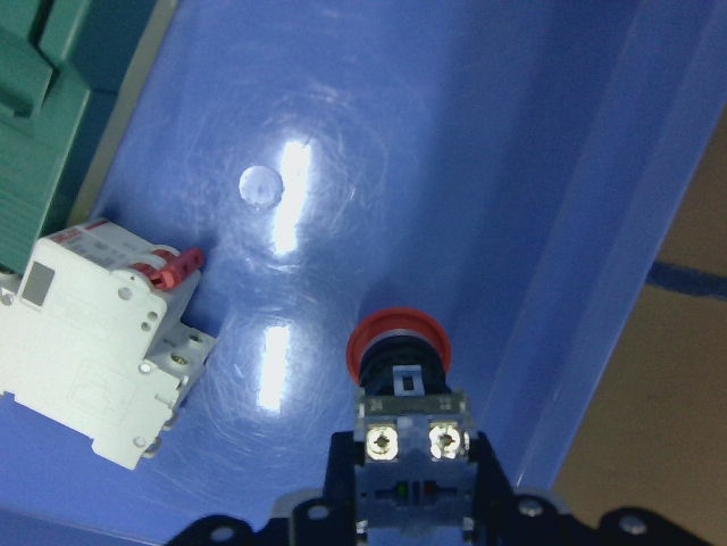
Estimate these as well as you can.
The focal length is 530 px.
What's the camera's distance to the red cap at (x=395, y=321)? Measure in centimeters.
18.6 cm

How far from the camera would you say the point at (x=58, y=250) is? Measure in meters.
0.170 m

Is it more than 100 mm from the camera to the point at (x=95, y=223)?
Yes

